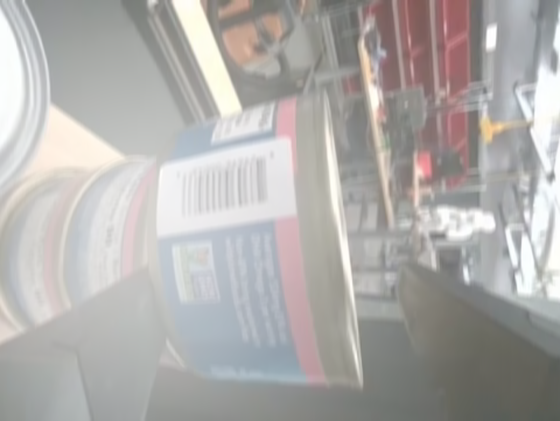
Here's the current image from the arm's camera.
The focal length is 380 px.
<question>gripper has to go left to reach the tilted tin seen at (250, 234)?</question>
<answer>yes</answer>
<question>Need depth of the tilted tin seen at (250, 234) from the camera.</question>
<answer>8.7 cm</answer>
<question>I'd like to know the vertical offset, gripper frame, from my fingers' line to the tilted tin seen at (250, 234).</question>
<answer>2.1 cm up</answer>
